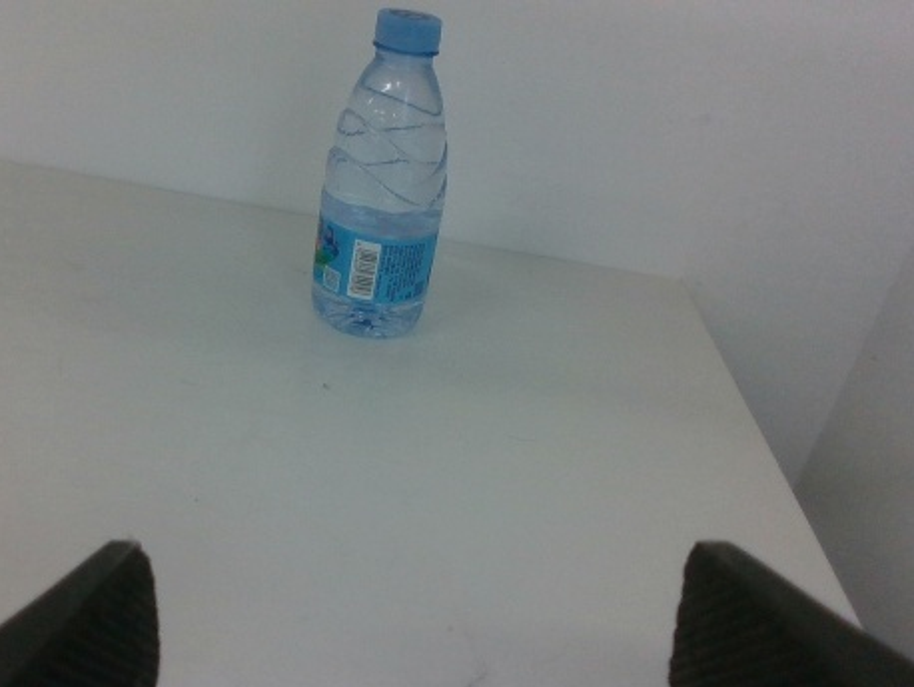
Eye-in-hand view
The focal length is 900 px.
**Distance of the bottle from the gripper fingertips?
Options: 35.3 cm | 50.9 cm**
35.3 cm

